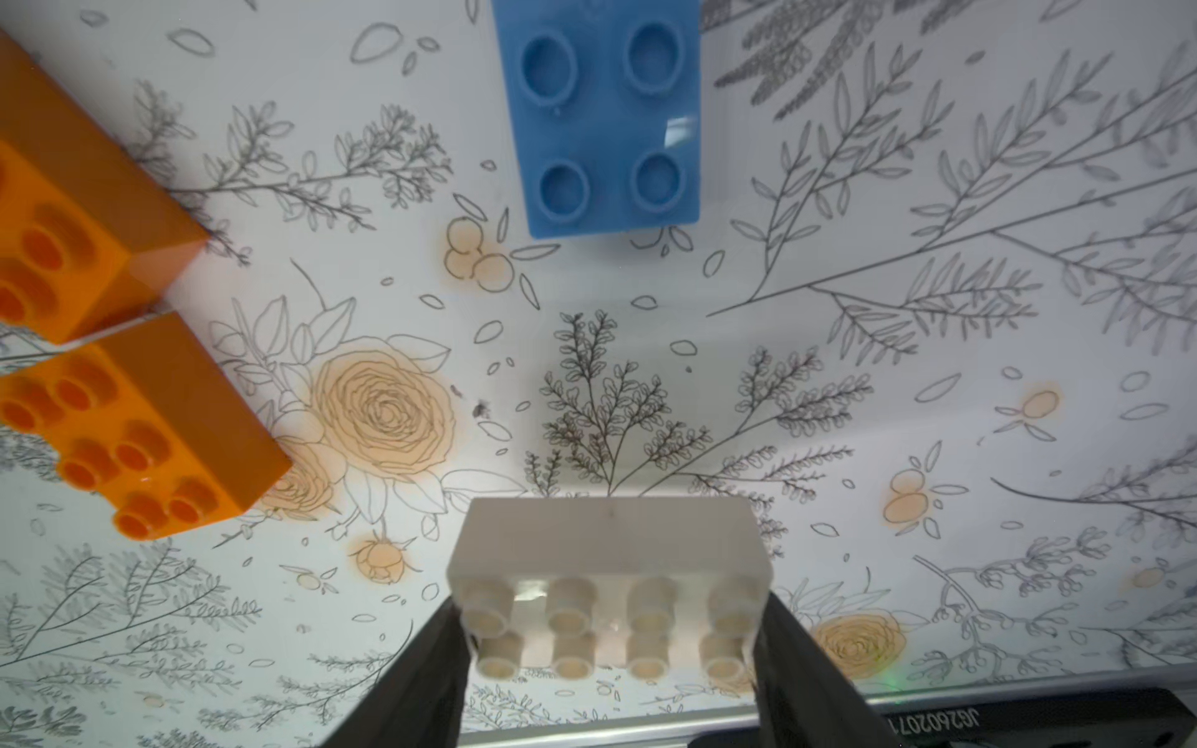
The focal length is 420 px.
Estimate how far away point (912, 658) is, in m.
0.159
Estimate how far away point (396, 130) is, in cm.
8.7
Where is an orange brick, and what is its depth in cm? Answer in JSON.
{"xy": [156, 434], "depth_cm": 9.7}
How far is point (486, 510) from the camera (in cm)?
8.9
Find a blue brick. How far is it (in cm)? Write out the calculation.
Location: (600, 60)
Endpoints: (511, 119), (699, 116)
Size in the image = sqrt((699 - 511)^2 + (119 - 116)^2) = 188 px
Real size ≈ 3.1 cm
Distance = focal length * real size / size in the image = 420 * 3.1 / 188 = 6.9 cm
